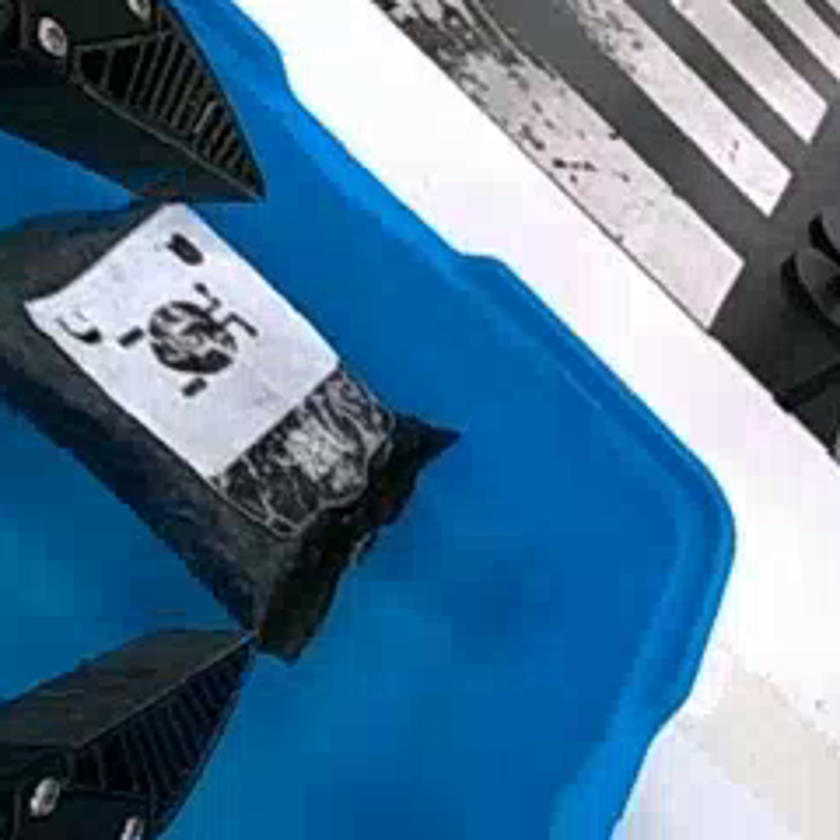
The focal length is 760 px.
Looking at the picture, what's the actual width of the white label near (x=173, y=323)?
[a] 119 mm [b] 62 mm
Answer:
b
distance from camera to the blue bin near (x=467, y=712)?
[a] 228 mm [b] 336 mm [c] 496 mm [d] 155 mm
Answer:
a
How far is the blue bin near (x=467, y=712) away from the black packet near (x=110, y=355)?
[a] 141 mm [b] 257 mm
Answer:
a
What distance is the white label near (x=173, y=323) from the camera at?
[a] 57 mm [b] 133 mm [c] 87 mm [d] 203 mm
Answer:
d
